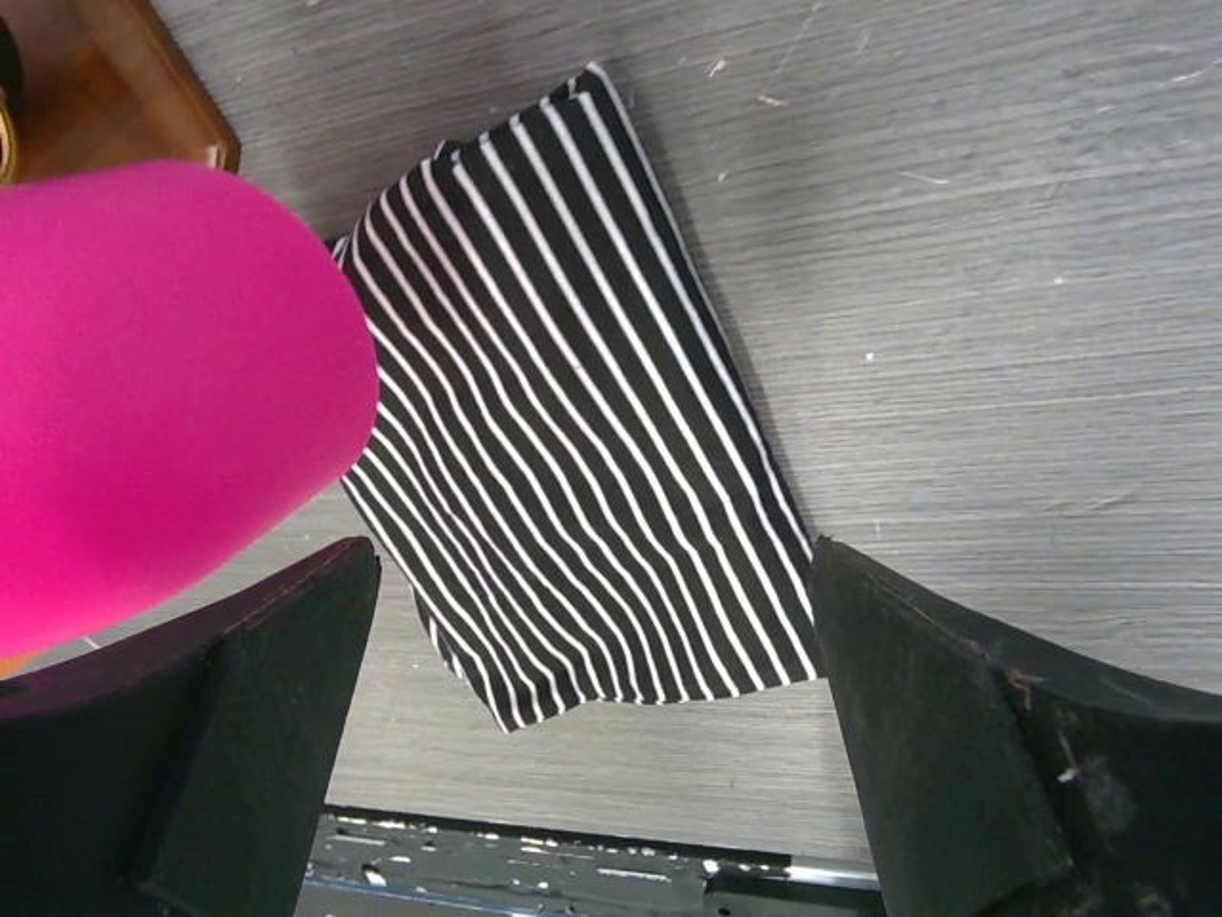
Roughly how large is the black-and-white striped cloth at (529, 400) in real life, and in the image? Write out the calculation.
Physical span: about 20.5 cm
Edges: (429, 161), (656, 702)
Span in pixels = sqrt((656 - 429)^2 + (702 - 161)^2) = 587 px
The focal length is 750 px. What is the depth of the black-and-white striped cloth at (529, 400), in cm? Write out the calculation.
Distance from the camera = focal length * physical span / span in pixels = 750 * 20.5 / 587 = 26.2 cm
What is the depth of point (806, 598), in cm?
26.2
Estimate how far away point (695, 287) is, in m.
0.224
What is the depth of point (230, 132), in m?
0.251
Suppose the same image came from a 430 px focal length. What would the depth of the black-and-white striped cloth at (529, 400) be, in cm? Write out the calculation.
Distance from the camera = focal length * physical span / span in pixels = 430 * 20.5 / 587 = 15.0 cm
